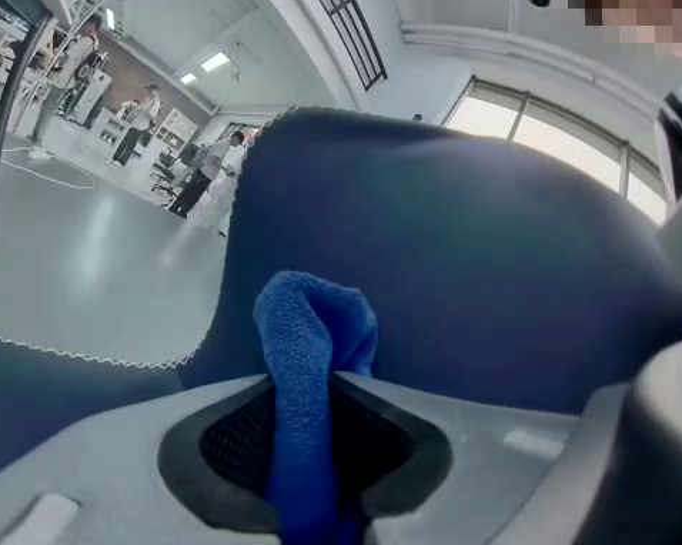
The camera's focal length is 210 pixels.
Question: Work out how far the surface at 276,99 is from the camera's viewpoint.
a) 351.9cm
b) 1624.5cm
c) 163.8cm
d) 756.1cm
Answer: a) 351.9cm

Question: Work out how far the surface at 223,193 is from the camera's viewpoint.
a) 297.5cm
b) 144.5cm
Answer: a) 297.5cm

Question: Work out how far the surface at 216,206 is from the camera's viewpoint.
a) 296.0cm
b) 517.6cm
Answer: a) 296.0cm

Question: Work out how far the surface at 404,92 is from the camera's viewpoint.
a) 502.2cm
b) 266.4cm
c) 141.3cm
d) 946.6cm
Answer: b) 266.4cm

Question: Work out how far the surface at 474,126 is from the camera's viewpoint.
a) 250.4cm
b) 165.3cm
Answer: a) 250.4cm

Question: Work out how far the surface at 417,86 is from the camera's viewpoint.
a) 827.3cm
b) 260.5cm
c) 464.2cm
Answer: b) 260.5cm

